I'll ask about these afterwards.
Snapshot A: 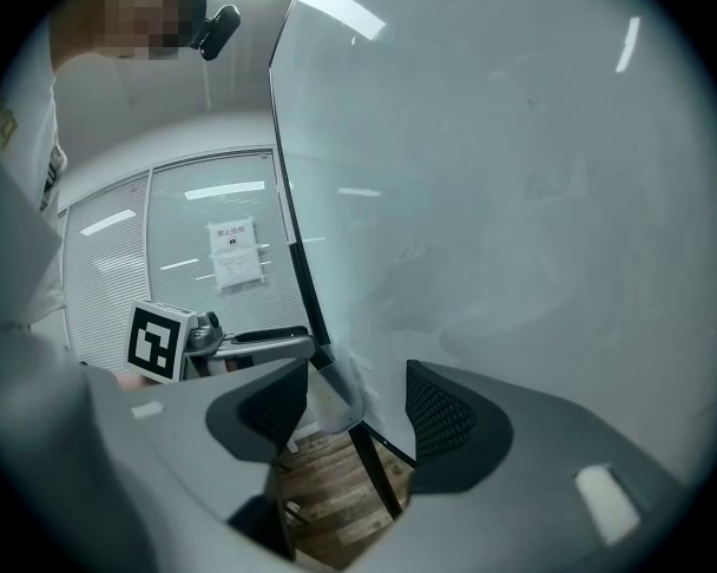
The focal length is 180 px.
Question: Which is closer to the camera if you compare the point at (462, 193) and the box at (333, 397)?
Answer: point at (462, 193)

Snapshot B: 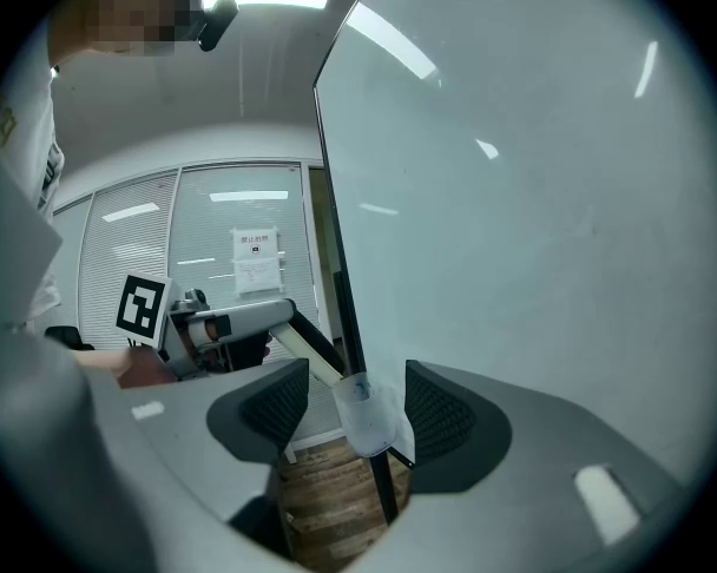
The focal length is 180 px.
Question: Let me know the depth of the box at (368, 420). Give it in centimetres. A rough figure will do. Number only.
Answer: 19

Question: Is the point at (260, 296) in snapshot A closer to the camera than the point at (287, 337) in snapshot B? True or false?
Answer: false

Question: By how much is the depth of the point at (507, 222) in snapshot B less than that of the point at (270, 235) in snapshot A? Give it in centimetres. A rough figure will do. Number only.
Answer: 109

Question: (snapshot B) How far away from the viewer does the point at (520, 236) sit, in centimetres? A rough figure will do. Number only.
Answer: 9

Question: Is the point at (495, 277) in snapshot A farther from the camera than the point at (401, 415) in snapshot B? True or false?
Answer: false

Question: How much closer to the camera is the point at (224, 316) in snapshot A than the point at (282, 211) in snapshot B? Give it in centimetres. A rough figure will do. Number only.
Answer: 25

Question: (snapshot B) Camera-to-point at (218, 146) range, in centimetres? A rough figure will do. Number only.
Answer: 106

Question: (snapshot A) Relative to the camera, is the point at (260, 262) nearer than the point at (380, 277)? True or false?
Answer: false

